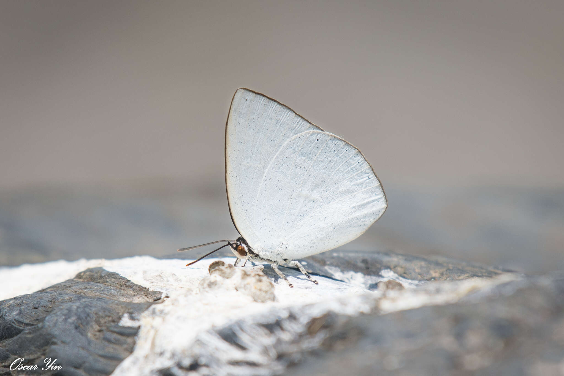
Measured from the camera, the white butterfly @ 291,185 is 0.069 meters away.
Edge to edge, the white butterfly @ 291,185 spans 0.025 meters.
